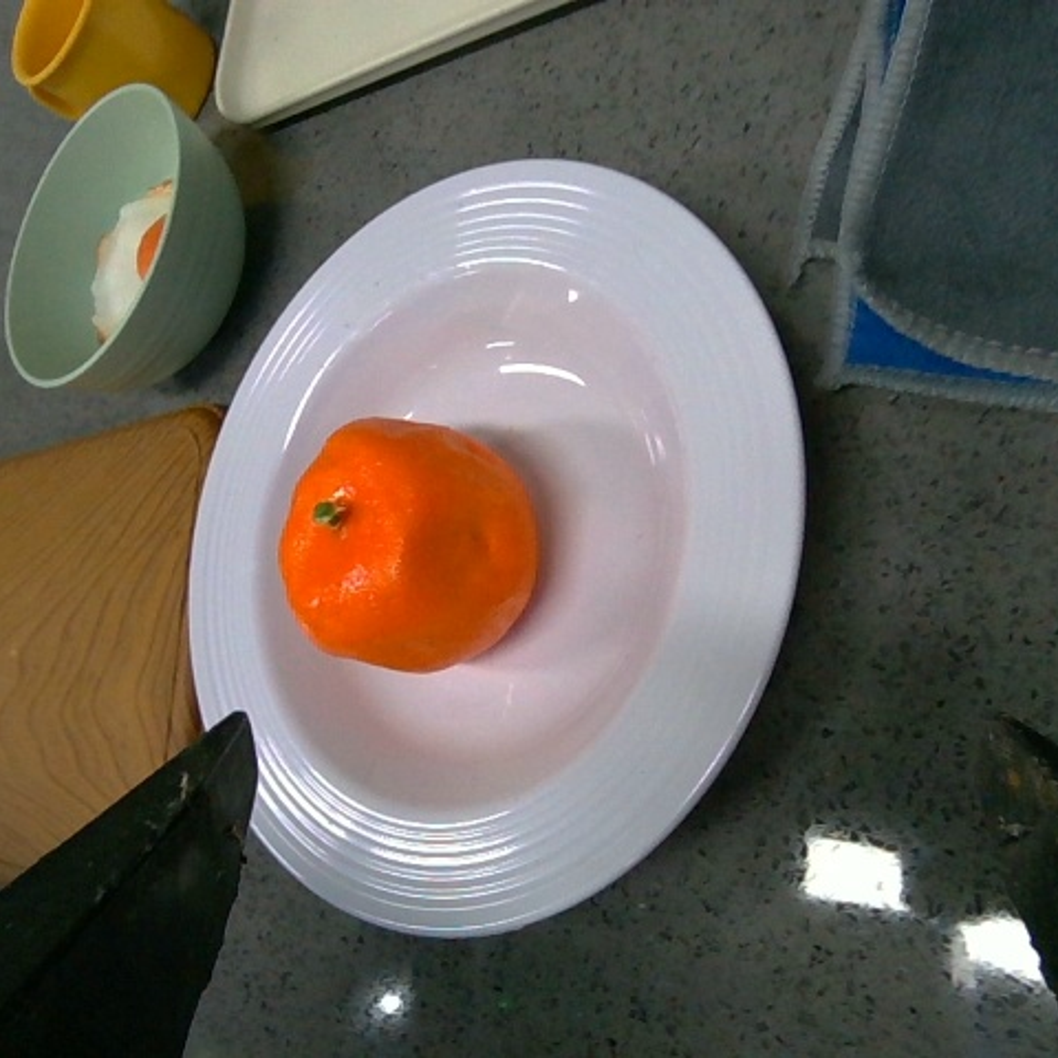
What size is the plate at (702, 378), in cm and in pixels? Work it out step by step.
Actual span ≈ 21.1 cm
Opposite edges: (393, 929), (601, 168)
Apparent span = √((601 − 393)² + (929 − 168)²) = 789 px
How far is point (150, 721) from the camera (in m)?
0.340
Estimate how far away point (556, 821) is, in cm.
21.0
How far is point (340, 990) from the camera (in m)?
0.281
